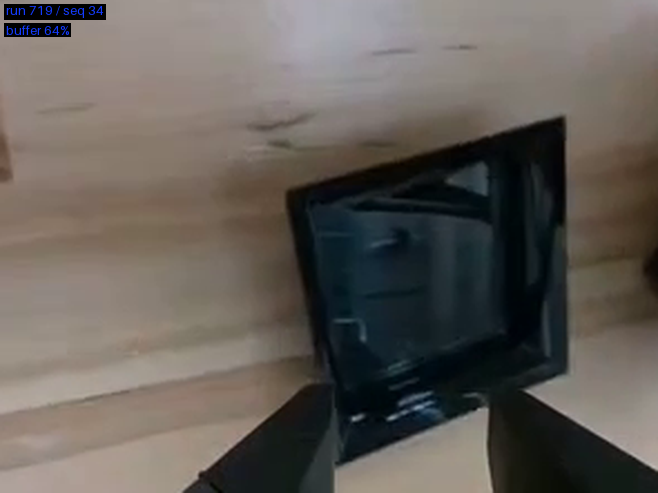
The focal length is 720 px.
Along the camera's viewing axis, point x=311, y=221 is 141 millimeters out.
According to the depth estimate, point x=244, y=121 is 144 millimeters from the camera.
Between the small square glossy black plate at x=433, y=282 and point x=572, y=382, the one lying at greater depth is point x=572, y=382.
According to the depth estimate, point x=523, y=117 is 169 millimeters from the camera.
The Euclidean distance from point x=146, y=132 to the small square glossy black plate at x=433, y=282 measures 66 millimeters.
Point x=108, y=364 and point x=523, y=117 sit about 107 millimeters from each other.
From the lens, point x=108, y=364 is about 148 millimeters away.
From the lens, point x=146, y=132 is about 137 millimeters away.
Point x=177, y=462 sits 161 millimeters from the camera.
